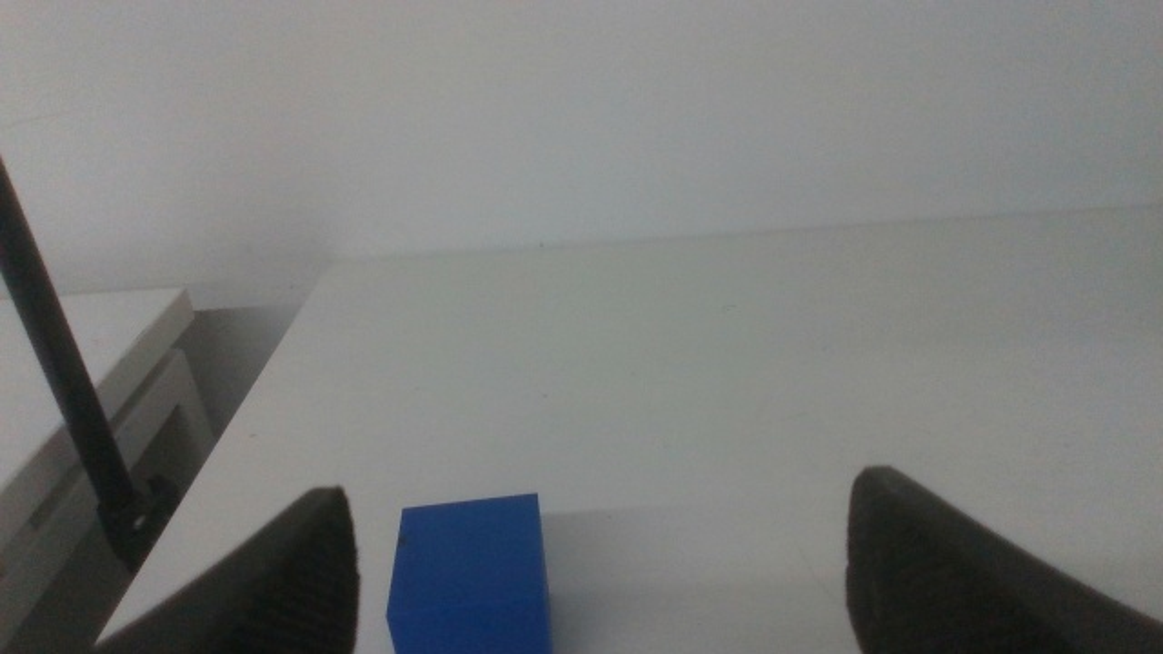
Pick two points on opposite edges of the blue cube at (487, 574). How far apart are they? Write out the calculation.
Actual span ≈ 5.2 cm
Edge pixels: (393, 574), (546, 574)
Apparent span = 546 - 393 = 153 px
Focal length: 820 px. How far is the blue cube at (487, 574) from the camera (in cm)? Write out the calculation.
Depth = focal length * actual span / apparent span = 820 * 5.2 / 153 = 27.9 cm
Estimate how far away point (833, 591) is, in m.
0.326
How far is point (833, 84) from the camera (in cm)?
59.4
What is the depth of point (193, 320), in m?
0.694
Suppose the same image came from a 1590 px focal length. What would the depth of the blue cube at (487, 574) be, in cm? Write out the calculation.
Depth = focal length * actual span / apparent span = 1590 * 5.2 / 153 = 54.0 cm
